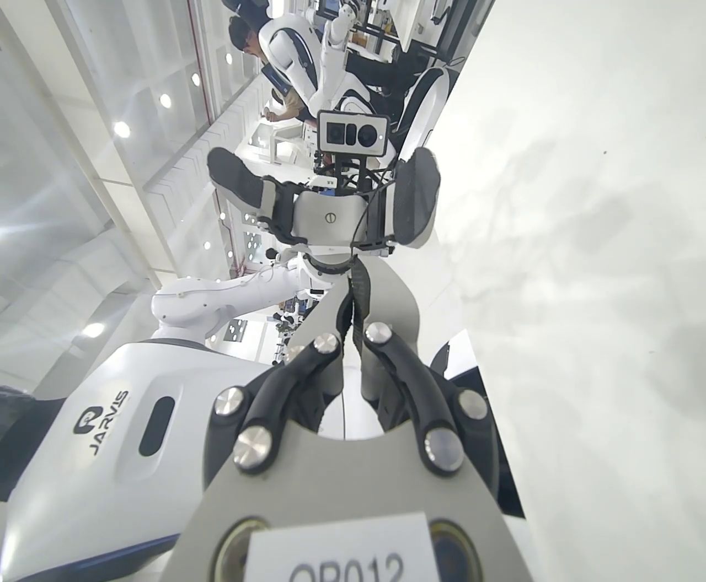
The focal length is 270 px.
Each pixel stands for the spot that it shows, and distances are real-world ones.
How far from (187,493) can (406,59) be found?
2742 mm

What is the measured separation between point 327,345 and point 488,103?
1.286 feet

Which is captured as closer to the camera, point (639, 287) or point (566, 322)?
point (639, 287)

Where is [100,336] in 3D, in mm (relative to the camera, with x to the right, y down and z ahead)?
(-3853, 877, 3613)

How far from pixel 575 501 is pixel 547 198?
0.23 metres

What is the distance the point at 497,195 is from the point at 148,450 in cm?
53.5

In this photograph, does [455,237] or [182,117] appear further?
[182,117]

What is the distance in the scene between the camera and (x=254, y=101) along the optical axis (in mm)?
5395

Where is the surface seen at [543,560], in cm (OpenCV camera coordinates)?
(13.3, 20.5, 17.7)

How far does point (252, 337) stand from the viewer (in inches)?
189.91

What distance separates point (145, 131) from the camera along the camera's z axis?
367.4 cm

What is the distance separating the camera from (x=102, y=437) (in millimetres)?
299

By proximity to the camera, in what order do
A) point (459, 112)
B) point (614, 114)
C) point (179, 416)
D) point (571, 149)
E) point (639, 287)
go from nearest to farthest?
point (639, 287)
point (614, 114)
point (571, 149)
point (179, 416)
point (459, 112)

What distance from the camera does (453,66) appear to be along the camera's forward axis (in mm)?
1810

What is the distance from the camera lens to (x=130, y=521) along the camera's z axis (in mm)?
281

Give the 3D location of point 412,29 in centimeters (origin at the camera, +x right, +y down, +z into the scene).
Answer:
(22.3, -104.2, 103.8)

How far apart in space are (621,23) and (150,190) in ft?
16.64

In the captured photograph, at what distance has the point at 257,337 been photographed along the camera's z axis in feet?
15.88

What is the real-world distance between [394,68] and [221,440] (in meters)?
2.68

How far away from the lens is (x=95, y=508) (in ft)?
0.88

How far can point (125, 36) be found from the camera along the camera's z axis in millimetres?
3102

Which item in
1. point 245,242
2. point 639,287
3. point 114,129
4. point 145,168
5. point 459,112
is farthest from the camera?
point 245,242
